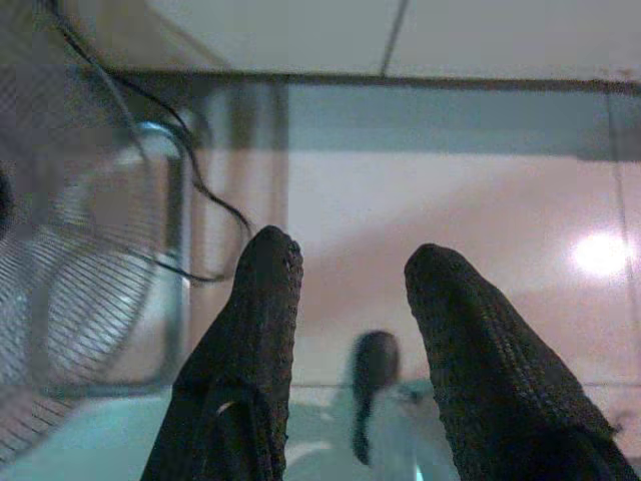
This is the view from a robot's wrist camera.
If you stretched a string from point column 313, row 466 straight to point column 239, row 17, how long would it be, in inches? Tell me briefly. The Euclidean distance from point column 313, row 466 to point column 239, row 17 measures 24.2in.
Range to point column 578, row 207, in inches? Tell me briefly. The camera sees point column 578, row 207 at a depth of 25.8in.
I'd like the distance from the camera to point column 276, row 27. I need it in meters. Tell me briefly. Point column 276, row 27 appears at a camera distance of 0.498m.
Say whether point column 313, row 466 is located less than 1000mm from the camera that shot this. Yes.
